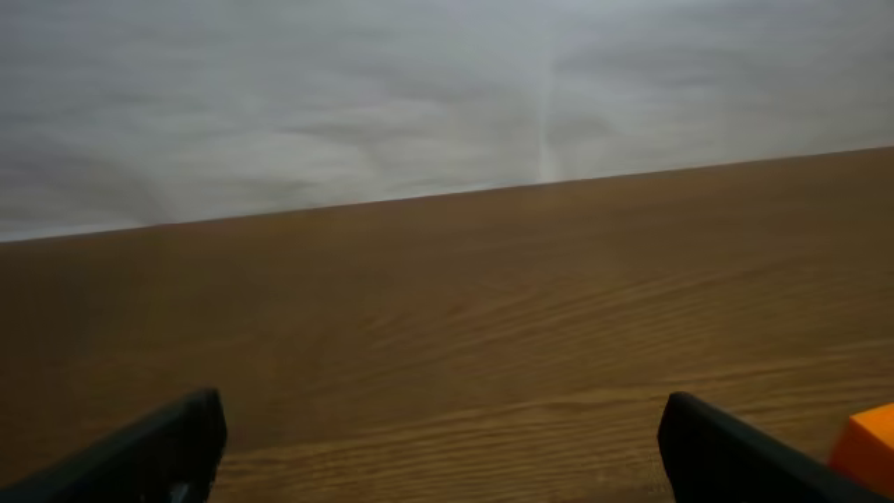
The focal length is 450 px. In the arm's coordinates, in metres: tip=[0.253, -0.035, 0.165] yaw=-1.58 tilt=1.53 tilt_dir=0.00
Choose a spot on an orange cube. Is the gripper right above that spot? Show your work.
Orange cube: at (865, 446)
Going straight down, the gripper lands: below the picture
Error right in the picture ~ 0.188 m
Error up in the picture ~ 0.085 m
Picture right, in the arm's axes = (cos(yaw), sin(yaw)) = (cos(-1.58), sin(-1.58)) = (-0.009, -1.000)
Picture up, in the arm's axes = (-sin(yaw), cos(yaw)) = (1.000, -0.009)
Move = error right * picture right + error up * picture up = 0.188 * (-0.009, -1.000) + 0.085 * (1.000, -0.009) = (0.083, -0.189) m
Goal = tip + move = (0.253, -0.035) + (0.083, -0.189) = (0.336, -0.224) m
Distance to move = sqrt(0.083**2 + (-0.189)**2) = 0.206 m
Lined up (within 0.02 m)? 0.206 >= 0.02, so no
